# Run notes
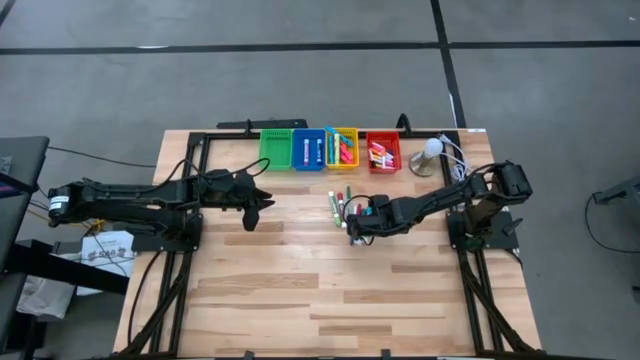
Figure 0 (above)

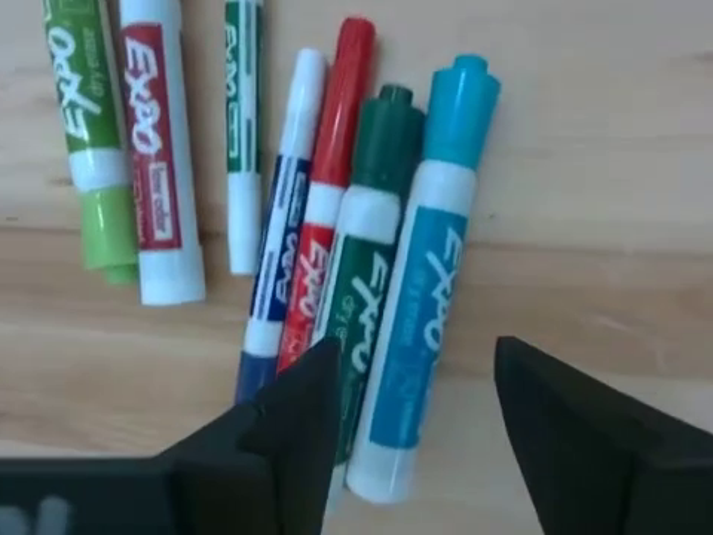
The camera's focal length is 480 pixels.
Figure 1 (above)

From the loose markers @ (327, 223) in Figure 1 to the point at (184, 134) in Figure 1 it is 51 millimeters.
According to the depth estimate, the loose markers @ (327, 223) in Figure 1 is 137 millimeters from the camera.
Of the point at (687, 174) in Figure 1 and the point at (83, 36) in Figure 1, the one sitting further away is the point at (83, 36) in Figure 1.
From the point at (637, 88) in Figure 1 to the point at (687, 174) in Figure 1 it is 26 millimeters.
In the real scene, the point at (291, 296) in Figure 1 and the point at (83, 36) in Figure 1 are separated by 99 millimeters, point to point.
